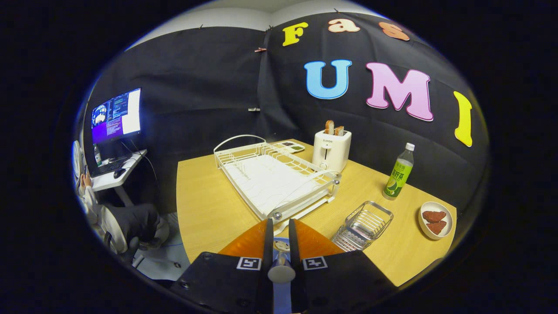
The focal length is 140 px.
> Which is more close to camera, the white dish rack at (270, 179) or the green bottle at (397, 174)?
green bottle
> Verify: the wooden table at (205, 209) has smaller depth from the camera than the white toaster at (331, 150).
Yes.
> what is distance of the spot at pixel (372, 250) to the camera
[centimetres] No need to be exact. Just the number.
19
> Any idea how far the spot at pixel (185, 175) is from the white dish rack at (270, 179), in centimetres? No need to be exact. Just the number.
34
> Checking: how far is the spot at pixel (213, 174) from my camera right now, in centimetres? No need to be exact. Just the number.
49
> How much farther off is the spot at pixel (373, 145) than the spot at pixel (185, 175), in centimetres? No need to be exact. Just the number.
14
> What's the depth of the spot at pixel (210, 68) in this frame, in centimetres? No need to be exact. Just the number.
68
